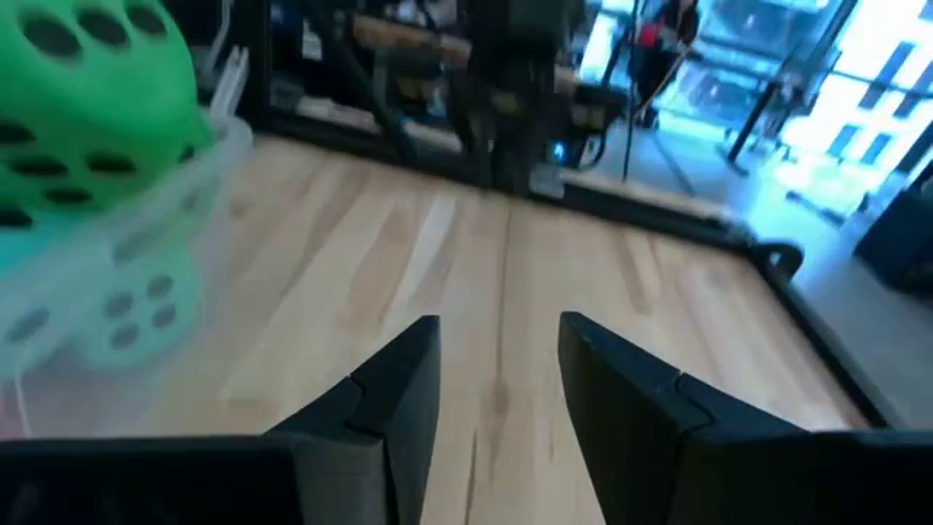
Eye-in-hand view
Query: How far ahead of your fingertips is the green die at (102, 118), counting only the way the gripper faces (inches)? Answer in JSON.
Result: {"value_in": 2.9}
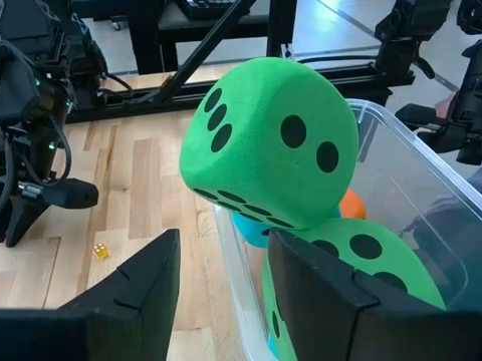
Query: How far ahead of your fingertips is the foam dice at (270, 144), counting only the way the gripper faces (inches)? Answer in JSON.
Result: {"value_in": 2.3}
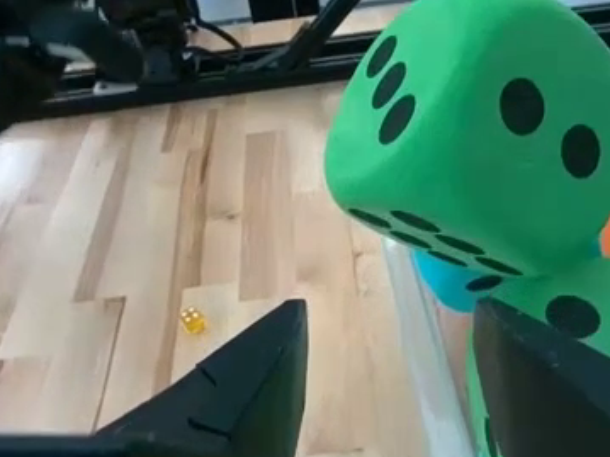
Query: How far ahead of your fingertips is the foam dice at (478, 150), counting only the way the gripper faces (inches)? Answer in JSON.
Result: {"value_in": 2.2}
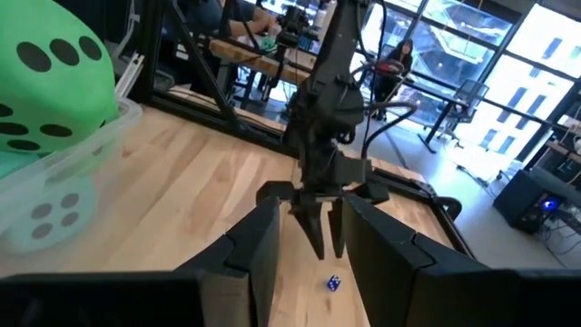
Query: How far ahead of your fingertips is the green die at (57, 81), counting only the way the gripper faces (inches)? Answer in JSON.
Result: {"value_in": 3.3}
